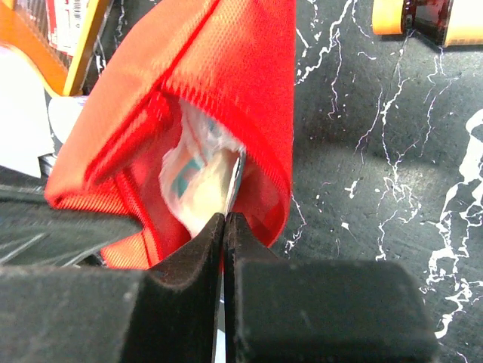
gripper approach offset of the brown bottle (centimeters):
7
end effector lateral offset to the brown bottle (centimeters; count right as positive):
11
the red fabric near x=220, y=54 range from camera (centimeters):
9
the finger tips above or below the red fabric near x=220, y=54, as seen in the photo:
below
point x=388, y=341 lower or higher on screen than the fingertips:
lower
